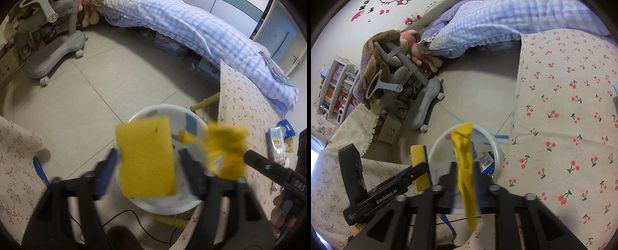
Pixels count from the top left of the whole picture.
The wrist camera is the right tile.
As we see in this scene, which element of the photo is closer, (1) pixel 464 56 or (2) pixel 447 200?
(2) pixel 447 200

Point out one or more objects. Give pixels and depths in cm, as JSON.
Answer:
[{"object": "cherry-print bed cover", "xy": [560, 115], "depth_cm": 12.1}]

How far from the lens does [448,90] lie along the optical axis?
3.324 feet

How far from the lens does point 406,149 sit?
1150 millimetres

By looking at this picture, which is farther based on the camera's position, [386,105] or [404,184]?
[386,105]

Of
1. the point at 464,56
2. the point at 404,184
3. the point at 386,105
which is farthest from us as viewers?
the point at 464,56

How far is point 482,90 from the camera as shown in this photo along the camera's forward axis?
2.373 feet

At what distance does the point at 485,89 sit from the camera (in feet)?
2.342

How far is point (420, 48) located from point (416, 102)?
0.630m

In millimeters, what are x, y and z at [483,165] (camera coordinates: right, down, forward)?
(55, 93, 361)

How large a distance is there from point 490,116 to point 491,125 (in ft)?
0.189

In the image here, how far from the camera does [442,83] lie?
1.166 meters

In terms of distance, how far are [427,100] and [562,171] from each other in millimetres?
1073

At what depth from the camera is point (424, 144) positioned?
93.7 cm

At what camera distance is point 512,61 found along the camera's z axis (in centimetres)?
64.5

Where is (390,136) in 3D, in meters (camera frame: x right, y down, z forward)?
(-1.064, 0.012, 1.447)

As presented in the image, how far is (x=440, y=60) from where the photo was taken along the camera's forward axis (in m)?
1.207

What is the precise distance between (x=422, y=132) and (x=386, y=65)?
2.266ft
